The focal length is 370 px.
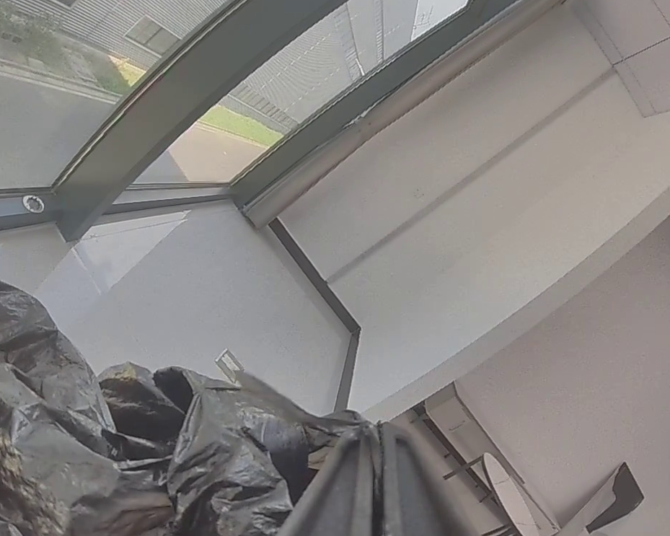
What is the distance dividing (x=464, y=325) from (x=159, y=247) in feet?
4.769

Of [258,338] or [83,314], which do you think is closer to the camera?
[83,314]

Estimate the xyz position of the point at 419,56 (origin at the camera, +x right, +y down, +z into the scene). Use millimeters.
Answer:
(534, -1365, 2148)

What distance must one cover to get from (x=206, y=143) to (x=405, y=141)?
4.900ft

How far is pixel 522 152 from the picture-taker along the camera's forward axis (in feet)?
8.085

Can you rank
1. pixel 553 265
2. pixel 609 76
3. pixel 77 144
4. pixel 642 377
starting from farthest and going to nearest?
pixel 642 377, pixel 609 76, pixel 553 265, pixel 77 144

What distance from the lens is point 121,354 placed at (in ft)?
3.376

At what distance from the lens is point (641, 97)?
2112 mm

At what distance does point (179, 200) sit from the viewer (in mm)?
1806

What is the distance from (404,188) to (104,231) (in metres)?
2.002

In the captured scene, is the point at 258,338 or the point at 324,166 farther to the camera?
the point at 324,166

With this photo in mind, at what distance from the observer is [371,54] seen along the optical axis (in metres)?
1.904

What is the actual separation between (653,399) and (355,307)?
118.18 inches

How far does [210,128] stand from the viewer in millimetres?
1527

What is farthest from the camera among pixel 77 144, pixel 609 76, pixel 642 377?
pixel 642 377

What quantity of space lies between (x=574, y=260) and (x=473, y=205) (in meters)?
1.203

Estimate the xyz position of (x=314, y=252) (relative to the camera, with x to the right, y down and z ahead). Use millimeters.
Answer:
(-155, -113, 2849)

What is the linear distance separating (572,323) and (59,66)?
11.101 feet

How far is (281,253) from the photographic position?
106.21 inches

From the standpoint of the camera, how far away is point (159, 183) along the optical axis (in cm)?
168.1

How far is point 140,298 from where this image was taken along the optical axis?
123.5 cm

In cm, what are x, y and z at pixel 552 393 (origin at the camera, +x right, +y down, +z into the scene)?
(181.8, 110.5, 281.3)
